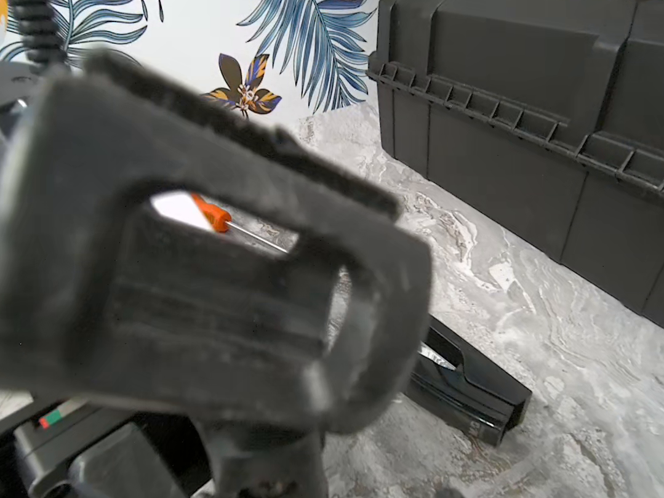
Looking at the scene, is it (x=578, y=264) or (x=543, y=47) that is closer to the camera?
(x=543, y=47)

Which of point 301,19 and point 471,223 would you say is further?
point 301,19

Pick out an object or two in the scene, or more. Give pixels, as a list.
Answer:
- stem [275,494]
- orange-handled screwdriver [217,219]

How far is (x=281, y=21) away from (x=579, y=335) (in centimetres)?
64.0

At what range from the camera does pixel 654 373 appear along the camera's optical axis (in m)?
0.27

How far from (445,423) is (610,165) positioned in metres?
0.20

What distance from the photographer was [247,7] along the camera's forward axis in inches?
27.01

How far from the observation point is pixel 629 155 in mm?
271

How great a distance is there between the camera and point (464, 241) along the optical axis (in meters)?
0.41

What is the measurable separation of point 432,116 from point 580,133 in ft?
0.57

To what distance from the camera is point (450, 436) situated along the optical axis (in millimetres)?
250

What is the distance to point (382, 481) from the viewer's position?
0.760ft

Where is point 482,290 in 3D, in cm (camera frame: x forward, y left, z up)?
(35.1, -12.8, -3.4)

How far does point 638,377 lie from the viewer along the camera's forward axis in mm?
272

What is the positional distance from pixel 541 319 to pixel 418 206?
7.39 inches

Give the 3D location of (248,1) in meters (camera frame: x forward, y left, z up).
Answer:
(0.682, 0.133, 0.361)

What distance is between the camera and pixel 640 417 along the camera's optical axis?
250 mm

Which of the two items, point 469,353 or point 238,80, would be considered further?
point 238,80
